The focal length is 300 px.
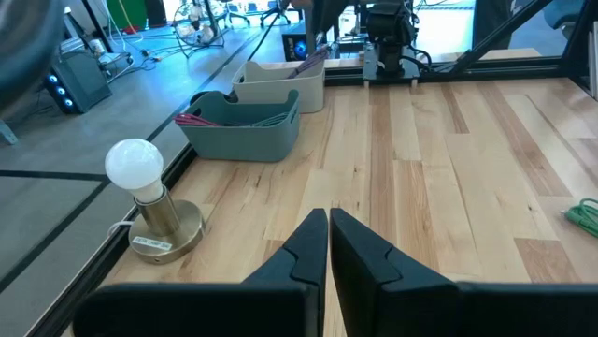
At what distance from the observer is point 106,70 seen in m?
3.674

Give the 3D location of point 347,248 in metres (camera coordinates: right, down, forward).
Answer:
(0.012, 0.020, 0.078)

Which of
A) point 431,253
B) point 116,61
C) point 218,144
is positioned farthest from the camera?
point 116,61

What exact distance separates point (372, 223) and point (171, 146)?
2171 millimetres

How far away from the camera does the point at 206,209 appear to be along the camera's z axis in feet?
1.532

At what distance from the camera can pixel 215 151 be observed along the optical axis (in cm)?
54.2

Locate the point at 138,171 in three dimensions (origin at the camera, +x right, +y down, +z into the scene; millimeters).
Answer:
(-181, 0, 336)

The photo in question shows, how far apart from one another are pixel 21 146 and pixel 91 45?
1.727 metres

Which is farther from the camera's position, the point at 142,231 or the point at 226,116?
the point at 226,116

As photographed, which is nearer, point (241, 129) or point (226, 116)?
point (241, 129)

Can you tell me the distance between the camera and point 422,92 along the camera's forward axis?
669 millimetres

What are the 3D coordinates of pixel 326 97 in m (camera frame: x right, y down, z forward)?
(0.060, -0.172, 0.708)

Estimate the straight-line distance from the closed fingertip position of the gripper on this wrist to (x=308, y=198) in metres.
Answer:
0.347

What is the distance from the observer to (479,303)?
0.035m

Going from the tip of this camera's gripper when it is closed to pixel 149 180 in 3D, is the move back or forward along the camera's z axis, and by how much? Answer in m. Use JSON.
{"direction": "forward", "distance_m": 0.237}

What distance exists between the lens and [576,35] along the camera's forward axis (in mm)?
589

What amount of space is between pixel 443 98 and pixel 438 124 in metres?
0.107

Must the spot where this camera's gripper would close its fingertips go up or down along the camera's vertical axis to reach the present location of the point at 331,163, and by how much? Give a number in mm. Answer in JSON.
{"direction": "up", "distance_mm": 33}

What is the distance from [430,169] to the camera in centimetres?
46.9

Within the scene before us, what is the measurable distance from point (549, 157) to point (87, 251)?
74.02 inches

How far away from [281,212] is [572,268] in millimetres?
343

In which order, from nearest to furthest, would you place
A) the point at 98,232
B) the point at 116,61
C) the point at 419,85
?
1. the point at 419,85
2. the point at 98,232
3. the point at 116,61

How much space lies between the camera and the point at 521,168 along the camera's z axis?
443 millimetres

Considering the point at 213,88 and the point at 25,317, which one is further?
the point at 213,88

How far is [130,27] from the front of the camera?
14.927 ft

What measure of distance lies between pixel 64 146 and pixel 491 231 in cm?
307.5

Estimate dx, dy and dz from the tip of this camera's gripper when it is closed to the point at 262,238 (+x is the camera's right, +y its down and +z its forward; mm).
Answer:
(-63, 70, 298)
